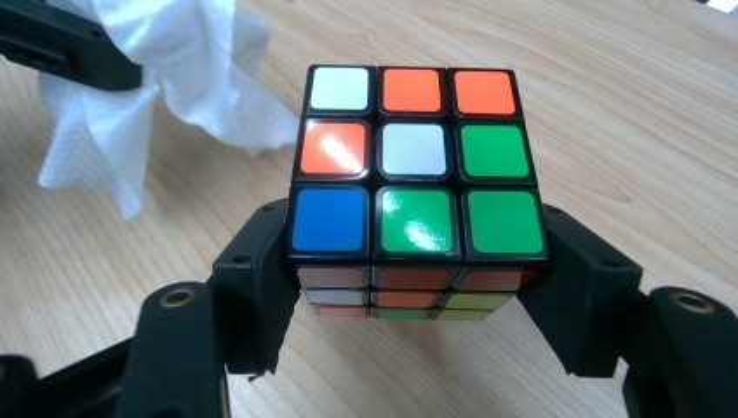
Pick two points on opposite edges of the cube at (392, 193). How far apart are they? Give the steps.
Physical size ~ 4.9 cm
Edge pixels: (290, 191), (539, 196)
Size in the image = sqrt((539 - 290)**2 + (196 - 191)**2) = 249 px
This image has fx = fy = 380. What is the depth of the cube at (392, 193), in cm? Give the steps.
Depth = focal length * physical size / size in the image = 380 * 4.9 / 249 = 7.5 cm
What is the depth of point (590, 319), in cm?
6.3
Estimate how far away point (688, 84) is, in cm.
23.1
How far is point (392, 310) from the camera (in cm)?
10.2
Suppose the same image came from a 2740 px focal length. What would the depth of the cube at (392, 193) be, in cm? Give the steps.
Depth = focal length * physical size / size in the image = 2740 * 4.9 / 249 = 53.9 cm
